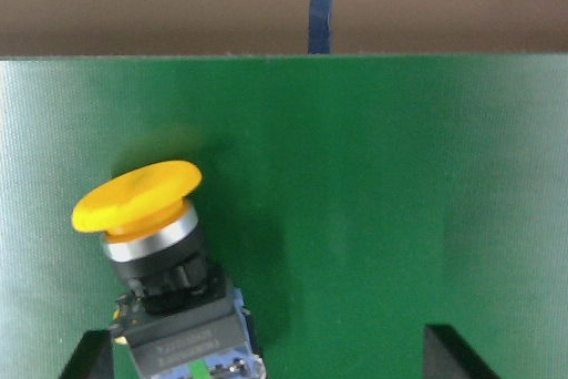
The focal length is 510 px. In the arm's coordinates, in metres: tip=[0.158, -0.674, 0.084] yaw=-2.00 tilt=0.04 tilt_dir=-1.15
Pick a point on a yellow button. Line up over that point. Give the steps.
Yellow button: at (141, 201)
Going straight down, the gripper lands at: (263, 337)
Gap right in the picture ≈ -0.036 m
Gap up in the picture ≈ 0.044 m
Picture right, in the arm's axes = (cos(yaw), sin(yaw)) = (cos(-2.00), sin(-2.00)) = (-0.416, -0.909)
Picture up, in the arm's axes = (-sin(yaw), cos(yaw)) = (0.909, -0.416)
Move = gap right × picture right + gap up × picture up = -0.036 × (-0.416, -0.909) + 0.044 × (0.909, -0.416) = (0.055, 0.014) m
Goal = tip + move = (0.158, -0.674) + (0.055, 0.014) = (0.213, -0.660) m
Length of the move = √(0.055² + 0.014²) = 0.057 m
Lined up to begin with (within 0.02 m)? 0.057 ≥ 0.02, so no
